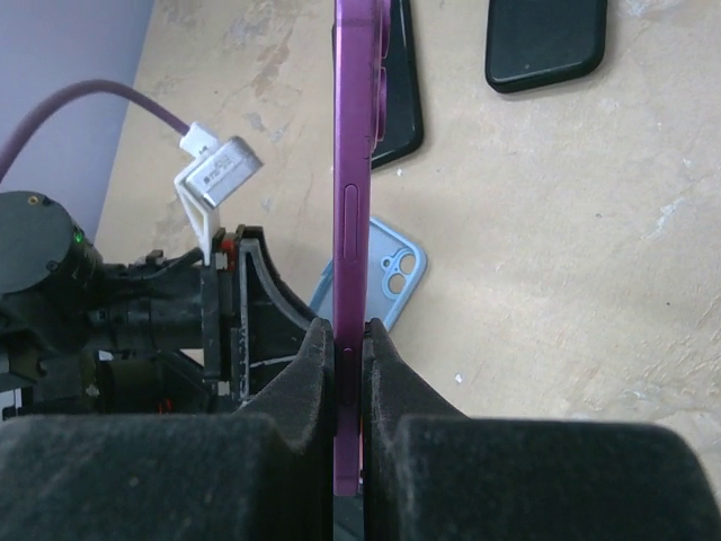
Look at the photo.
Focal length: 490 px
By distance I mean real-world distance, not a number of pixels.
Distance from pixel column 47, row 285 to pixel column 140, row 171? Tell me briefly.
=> approx 0.445 meters
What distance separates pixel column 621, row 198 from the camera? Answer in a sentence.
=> I'd estimate 0.292 meters.
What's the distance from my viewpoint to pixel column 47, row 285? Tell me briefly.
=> About 0.230 meters from the camera.
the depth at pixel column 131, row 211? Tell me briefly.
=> 0.636 meters, roughly.
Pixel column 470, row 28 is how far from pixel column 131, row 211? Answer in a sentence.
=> That's roughly 0.479 meters.
